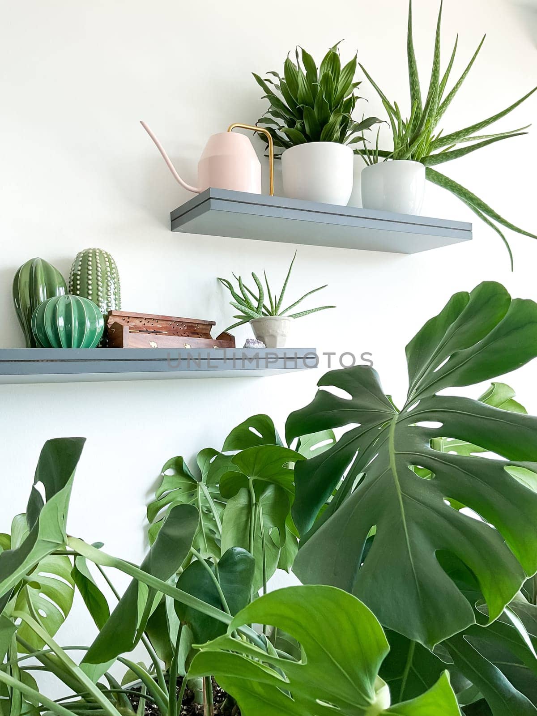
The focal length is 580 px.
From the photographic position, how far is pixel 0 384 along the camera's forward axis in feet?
3.29

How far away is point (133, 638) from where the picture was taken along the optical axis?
0.48 m

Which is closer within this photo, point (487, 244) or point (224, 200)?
point (224, 200)

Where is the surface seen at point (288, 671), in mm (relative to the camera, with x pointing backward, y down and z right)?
(-364, 196, 12)

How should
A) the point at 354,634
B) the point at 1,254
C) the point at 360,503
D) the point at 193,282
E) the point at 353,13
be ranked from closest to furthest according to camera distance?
the point at 354,634
the point at 360,503
the point at 1,254
the point at 193,282
the point at 353,13

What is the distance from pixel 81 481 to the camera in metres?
1.07

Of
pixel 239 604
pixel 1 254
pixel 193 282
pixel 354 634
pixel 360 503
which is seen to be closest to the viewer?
pixel 354 634

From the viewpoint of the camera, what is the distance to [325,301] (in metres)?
1.37

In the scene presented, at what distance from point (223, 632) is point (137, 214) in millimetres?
803

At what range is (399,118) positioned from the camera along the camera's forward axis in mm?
1294

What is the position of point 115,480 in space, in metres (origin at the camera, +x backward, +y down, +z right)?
(-1.11, 0.23, -0.29)

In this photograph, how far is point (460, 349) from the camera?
1.86ft

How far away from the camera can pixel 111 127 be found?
1.11m

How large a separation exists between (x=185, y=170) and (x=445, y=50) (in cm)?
89

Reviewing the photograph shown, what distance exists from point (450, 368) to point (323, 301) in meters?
0.78

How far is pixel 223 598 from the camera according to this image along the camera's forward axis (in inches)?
23.6

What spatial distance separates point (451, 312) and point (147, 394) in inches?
27.1

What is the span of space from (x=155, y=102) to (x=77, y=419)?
2.11 feet

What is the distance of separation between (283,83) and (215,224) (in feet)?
1.13

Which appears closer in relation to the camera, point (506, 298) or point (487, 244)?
point (506, 298)

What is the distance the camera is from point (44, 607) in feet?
3.07

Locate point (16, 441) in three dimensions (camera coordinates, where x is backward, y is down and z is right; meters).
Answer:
(-1.01, 0.15, -0.44)

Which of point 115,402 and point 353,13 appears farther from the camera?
point 353,13
